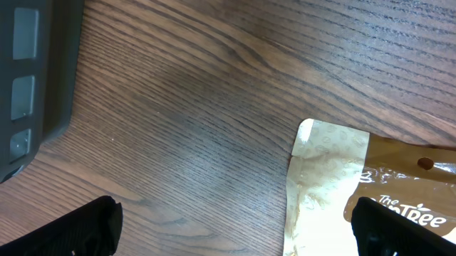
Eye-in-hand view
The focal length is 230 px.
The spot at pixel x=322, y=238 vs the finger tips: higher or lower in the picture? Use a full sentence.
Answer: In the picture, the spot at pixel x=322, y=238 appears lower than the finger tips.
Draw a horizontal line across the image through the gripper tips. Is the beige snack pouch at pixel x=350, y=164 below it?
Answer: No.
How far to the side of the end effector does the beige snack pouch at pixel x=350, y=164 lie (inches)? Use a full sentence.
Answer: The sideways correction needed to align the end effector with the beige snack pouch at pixel x=350, y=164 is 3.3 inches to the right.
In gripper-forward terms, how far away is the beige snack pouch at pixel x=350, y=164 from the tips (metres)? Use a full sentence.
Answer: In the pointing direction, the distance still to close between the jaws and the beige snack pouch at pixel x=350, y=164 is 0.060 metres.
